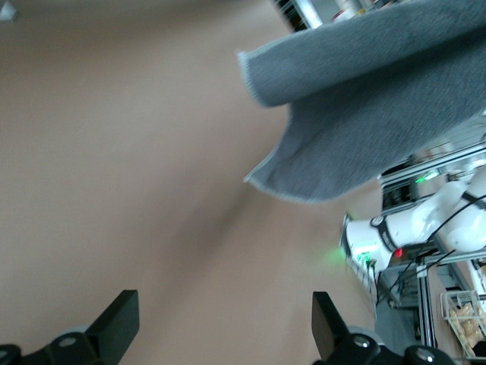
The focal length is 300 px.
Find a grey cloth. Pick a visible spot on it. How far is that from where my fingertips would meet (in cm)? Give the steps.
Where the fingertips would meet: at (226, 297), depth ≈ 16.4 cm
Grey cloth: at (385, 96), depth ≈ 19.7 cm
Ahead = object depth − fingertip depth = 19.7 − 16.4 = 3.3 cm
Right of the fingertips ≈ 10.5 cm
Down from the fingertips ≈ -12.2 cm
Total distance = √(ahead² + right² + down²) = √(3.3² + 10.5² + (-12.2)²) = 16.4 cm
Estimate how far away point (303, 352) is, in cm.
67.3
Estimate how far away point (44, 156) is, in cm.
41.1
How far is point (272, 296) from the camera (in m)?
0.662
